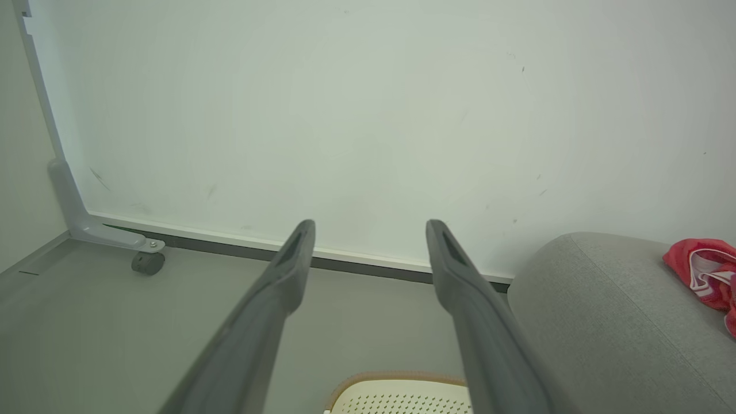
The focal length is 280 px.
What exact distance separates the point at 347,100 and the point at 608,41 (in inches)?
20.13

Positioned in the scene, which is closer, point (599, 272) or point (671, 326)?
point (671, 326)

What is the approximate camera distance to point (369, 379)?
42.7 centimetres

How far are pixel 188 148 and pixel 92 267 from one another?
0.375 m

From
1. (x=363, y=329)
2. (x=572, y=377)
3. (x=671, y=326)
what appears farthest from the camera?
(x=363, y=329)

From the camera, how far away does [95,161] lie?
590 millimetres

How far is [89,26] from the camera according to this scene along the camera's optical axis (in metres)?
0.450

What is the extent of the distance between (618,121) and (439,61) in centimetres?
42.9

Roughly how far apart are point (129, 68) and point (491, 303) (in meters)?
0.702

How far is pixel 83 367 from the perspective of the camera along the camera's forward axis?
46.5 centimetres

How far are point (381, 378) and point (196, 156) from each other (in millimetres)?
576

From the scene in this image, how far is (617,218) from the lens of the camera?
73.0cm

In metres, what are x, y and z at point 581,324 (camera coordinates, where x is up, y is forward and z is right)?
(-0.191, 0.492, 0.386)

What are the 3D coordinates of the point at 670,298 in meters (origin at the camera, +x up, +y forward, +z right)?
(-0.130, 0.429, 0.494)

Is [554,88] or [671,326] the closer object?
[671,326]

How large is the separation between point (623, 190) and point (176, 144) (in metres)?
1.061

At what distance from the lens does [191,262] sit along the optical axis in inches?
27.80

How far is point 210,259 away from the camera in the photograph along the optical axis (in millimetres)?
727

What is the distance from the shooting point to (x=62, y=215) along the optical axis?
0.569 meters

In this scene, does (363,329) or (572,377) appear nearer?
(572,377)

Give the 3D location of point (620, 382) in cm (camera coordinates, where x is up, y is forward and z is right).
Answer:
(-25.1, 40.8, 38.9)

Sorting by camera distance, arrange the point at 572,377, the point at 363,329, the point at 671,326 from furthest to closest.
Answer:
1. the point at 363,329
2. the point at 572,377
3. the point at 671,326

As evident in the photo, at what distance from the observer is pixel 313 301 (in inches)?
27.56
